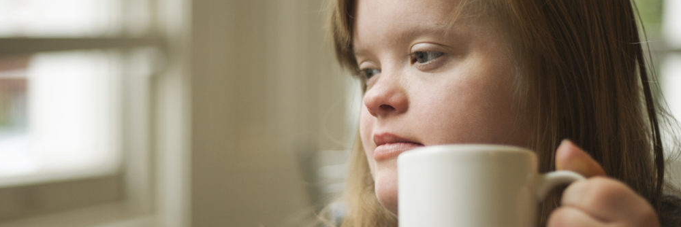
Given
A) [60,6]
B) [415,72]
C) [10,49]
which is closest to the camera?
[415,72]

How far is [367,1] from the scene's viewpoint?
800mm

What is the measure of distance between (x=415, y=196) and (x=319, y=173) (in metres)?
1.13

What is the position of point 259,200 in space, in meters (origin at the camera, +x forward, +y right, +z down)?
(1.89, -0.22, 0.24)

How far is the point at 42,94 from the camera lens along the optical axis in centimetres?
167

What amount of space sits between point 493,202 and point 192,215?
1369 millimetres

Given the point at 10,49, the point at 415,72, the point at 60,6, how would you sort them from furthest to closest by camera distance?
the point at 60,6
the point at 10,49
the point at 415,72

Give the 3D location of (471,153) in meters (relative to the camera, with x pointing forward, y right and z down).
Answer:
(0.46, 0.09, 0.03)

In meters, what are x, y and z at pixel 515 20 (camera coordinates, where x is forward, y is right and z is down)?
(0.72, 0.18, -0.10)

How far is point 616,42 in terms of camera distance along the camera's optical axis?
30.4 inches

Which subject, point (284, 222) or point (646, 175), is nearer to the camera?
point (646, 175)

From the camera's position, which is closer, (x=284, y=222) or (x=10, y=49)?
(x=10, y=49)

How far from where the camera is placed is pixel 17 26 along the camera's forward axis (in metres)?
1.59

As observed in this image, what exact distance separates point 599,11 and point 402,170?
1.24 ft

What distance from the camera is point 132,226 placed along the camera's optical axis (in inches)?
67.1

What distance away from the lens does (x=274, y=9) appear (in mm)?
1905

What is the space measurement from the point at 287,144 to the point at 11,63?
73 centimetres

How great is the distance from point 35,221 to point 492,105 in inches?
48.5

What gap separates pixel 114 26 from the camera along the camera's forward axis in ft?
5.69

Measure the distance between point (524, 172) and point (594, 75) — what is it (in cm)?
32

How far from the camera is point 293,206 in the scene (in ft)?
6.43

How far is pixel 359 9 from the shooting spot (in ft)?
2.67

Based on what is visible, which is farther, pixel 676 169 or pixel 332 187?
pixel 676 169
